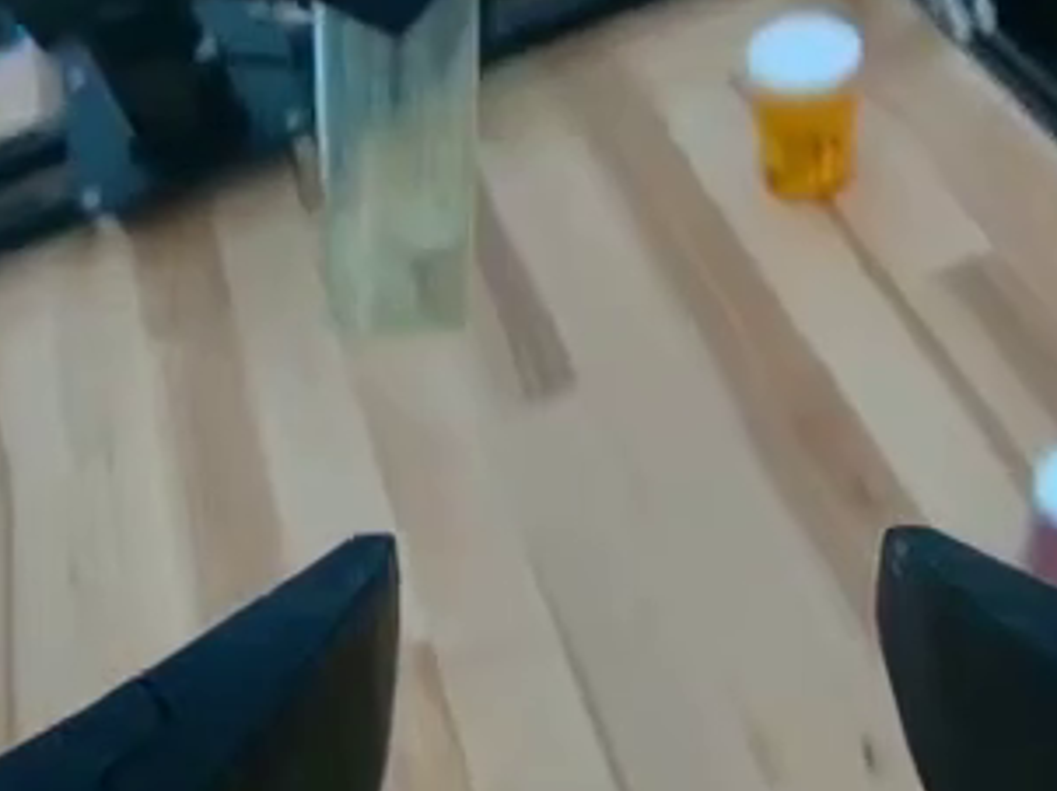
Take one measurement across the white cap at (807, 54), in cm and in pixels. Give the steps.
Real size: about 4.4 cm
Endpoints: (747, 54), (859, 54)
Apparent size = 859 - 747 = 112 px
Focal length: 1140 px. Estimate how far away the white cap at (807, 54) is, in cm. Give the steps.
Distance from the camera = focal length * real size / apparent size = 1140 * 4.4 / 112 = 44.8 cm
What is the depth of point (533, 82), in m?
0.580
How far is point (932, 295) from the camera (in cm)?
45.1
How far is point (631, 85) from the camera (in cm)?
56.3
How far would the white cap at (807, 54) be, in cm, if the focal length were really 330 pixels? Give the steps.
Distance from the camera = focal length * real size / apparent size = 330 * 4.4 / 112 = 13.0 cm
